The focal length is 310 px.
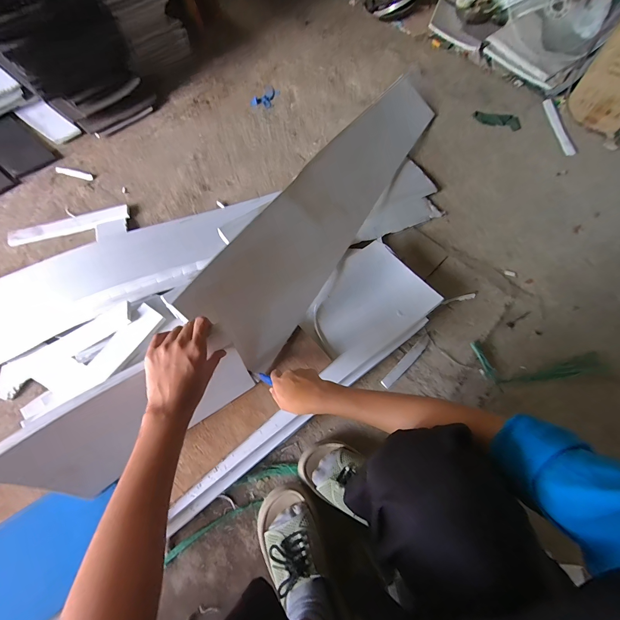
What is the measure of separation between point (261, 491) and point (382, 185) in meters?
0.784

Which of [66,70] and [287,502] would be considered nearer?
[287,502]

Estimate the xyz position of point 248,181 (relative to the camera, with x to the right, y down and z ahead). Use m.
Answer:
(-0.181, -0.380, 0.919)

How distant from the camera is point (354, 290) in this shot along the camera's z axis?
2.289ft

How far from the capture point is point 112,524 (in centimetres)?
24.3

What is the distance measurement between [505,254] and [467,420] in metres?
0.728

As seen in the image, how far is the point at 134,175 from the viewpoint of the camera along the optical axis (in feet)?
2.978

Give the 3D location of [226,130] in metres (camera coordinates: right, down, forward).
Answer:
(-0.273, -0.589, 1.019)

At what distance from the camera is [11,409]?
0.621 meters

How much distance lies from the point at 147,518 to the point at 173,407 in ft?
0.350

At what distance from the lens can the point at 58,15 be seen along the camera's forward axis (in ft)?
2.557

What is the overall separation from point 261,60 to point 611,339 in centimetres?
142.1

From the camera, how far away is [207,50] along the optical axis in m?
1.165

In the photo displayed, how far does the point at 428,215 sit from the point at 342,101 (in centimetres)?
55.5

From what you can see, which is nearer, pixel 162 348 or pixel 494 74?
pixel 162 348

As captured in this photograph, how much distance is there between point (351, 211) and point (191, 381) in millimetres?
574

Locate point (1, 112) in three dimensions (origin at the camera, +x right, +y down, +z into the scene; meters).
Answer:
(-0.937, -0.600, 0.946)

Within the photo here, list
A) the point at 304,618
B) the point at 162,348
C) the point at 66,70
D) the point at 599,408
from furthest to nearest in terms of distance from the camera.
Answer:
the point at 66,70
the point at 599,408
the point at 304,618
the point at 162,348

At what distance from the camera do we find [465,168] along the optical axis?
0.965 meters

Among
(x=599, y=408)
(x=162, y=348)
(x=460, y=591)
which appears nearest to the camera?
(x=460, y=591)

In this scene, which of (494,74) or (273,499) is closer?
(273,499)

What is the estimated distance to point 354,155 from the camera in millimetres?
769

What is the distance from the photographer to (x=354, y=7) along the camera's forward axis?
54.63 inches
